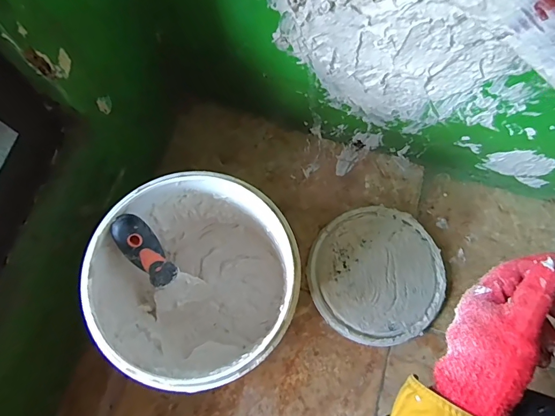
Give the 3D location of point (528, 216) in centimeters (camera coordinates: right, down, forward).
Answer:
(35.5, 1.2, 55.8)

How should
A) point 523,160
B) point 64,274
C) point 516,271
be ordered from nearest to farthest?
point 516,271 < point 64,274 < point 523,160

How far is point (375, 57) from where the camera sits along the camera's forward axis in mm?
415

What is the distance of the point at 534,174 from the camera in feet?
1.724

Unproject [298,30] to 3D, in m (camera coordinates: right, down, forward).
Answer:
(0.022, -0.185, 0.412)

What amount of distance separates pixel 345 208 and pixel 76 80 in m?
0.359

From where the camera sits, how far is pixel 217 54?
19.87 inches

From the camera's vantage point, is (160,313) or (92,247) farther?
(160,313)

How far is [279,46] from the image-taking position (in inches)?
17.42

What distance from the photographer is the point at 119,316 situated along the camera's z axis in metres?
0.379

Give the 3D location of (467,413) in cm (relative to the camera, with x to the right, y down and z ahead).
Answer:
(13.6, 14.7, 28.2)

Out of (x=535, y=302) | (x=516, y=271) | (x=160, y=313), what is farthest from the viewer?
(x=160, y=313)

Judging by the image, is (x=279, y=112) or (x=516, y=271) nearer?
(x=516, y=271)

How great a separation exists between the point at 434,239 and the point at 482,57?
0.825 feet

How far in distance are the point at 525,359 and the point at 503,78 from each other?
26.5cm

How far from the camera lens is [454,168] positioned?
576mm

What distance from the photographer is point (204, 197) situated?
41.8 cm

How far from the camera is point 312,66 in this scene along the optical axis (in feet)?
1.503

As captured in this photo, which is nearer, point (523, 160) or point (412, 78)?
point (412, 78)

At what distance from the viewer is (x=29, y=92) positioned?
0.325 meters

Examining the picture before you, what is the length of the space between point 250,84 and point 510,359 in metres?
0.429

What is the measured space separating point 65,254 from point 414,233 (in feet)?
1.389

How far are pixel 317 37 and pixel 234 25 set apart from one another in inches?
3.97
